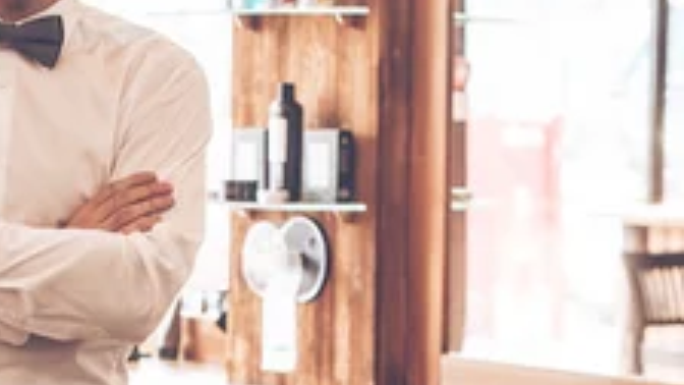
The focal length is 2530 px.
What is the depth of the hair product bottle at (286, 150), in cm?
520.3
